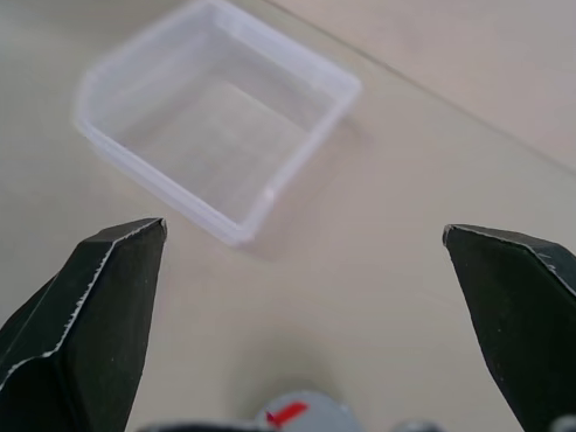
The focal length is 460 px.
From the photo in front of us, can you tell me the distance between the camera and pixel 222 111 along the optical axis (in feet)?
0.89

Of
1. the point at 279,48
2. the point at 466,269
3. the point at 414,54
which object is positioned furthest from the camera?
the point at 414,54

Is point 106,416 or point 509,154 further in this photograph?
point 509,154

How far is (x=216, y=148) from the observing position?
0.833 ft

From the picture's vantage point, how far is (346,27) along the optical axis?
35.6cm

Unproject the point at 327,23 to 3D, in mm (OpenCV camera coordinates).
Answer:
(31, -152, 358)

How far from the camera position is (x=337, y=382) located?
0.20m

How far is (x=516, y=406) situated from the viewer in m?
0.08

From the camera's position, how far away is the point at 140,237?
0.08m

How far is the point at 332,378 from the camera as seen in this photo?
206mm

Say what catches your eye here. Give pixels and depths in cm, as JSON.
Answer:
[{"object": "lid", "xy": [302, 424], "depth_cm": 18.9}]

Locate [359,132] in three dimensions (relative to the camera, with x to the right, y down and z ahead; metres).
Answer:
(0.046, -0.055, 0.301)

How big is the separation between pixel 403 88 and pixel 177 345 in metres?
0.25

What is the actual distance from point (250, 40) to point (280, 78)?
3.1cm

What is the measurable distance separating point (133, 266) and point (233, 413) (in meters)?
0.13

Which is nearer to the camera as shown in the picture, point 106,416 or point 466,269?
point 106,416

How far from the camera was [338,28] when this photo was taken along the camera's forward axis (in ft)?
1.17

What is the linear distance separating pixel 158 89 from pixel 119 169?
55mm
